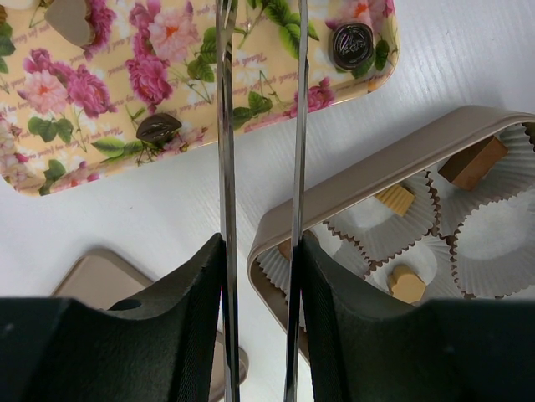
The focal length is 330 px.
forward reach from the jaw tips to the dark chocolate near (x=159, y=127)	10.3 centimetres
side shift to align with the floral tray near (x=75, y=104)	13.5 centimetres to the left
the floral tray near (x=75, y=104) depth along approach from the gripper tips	12.5 centimetres
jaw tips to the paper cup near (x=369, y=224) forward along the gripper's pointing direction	6.1 centimetres
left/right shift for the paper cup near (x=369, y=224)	7.8 centimetres to the right
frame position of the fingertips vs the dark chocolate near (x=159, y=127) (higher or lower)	lower
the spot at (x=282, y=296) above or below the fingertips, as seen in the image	below
